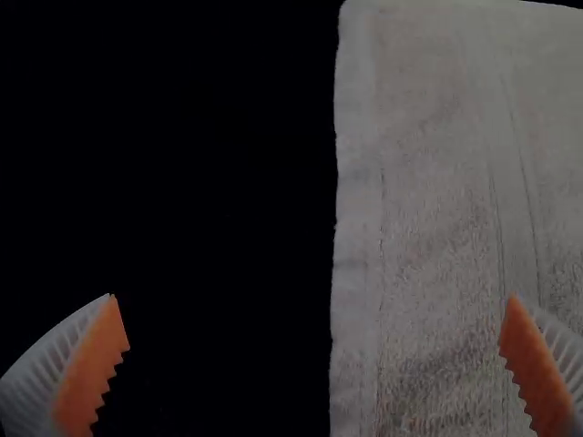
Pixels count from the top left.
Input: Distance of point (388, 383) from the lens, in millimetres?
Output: 174 millimetres
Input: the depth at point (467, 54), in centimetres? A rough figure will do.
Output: 24 centimetres
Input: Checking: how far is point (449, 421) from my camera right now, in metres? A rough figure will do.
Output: 0.17 metres
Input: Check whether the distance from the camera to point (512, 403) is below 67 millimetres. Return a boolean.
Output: false
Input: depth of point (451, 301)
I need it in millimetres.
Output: 185 millimetres
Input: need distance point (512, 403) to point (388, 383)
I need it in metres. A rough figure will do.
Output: 0.05 metres
